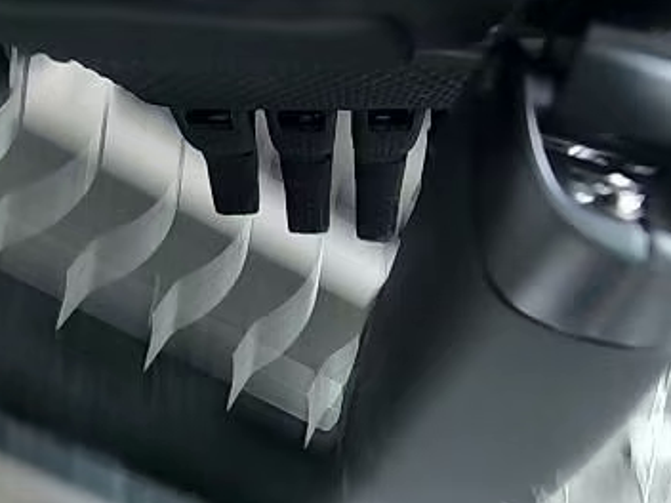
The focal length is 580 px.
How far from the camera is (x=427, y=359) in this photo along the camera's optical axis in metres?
0.07

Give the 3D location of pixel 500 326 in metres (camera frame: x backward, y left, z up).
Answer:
(-0.062, -0.018, -0.008)

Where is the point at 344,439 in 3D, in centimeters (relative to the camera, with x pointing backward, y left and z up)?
(-10.4, -0.2, -3.3)

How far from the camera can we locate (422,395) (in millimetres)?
78

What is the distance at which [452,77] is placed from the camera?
68 millimetres

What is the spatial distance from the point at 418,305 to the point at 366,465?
0.04 m

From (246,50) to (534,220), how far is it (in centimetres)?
3.6

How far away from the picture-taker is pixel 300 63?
0.218ft

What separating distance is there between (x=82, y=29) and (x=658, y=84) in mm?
57

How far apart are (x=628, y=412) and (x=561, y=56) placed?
0.138ft

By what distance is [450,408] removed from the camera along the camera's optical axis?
76 millimetres

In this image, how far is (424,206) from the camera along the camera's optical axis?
7.3cm

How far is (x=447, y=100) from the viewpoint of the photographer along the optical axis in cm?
7.4

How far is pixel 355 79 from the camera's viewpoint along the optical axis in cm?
7.0

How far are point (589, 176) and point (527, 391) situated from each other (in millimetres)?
27

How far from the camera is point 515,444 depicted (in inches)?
3.06

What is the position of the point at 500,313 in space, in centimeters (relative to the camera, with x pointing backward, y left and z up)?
(-6.0, -1.7, -0.6)
